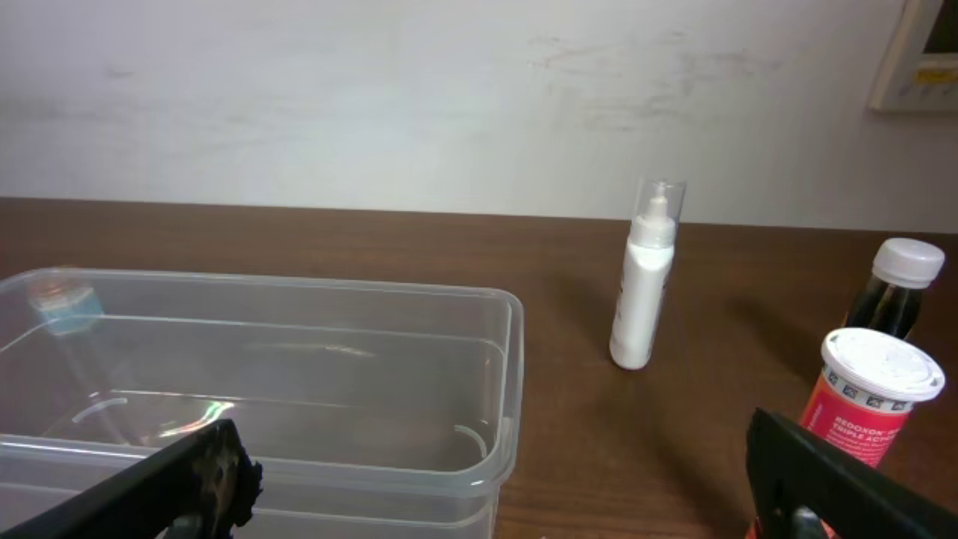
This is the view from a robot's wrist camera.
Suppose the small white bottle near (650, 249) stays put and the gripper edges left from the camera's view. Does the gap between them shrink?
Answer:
No.
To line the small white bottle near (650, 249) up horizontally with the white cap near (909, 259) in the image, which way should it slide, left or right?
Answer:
Right.
